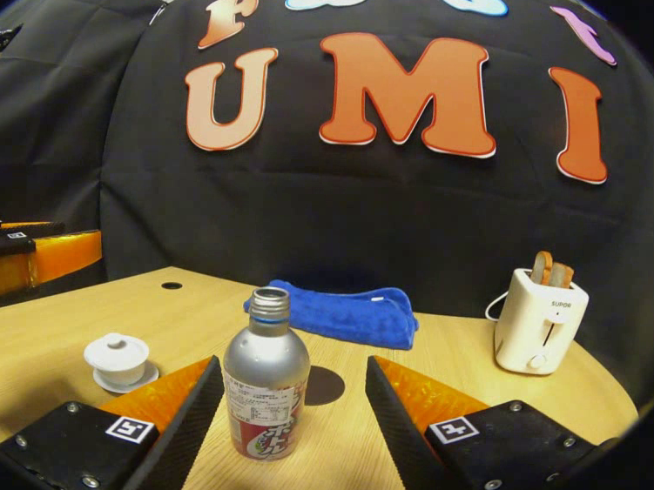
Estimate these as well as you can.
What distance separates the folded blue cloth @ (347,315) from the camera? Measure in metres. 0.531 metres
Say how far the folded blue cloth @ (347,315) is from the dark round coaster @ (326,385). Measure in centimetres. 20.3 centimetres
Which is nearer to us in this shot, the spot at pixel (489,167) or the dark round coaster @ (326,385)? the dark round coaster @ (326,385)
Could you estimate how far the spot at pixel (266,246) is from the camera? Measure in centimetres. 68.8 centimetres
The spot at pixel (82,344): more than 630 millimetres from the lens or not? no
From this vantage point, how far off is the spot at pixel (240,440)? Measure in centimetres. 18.2 centimetres
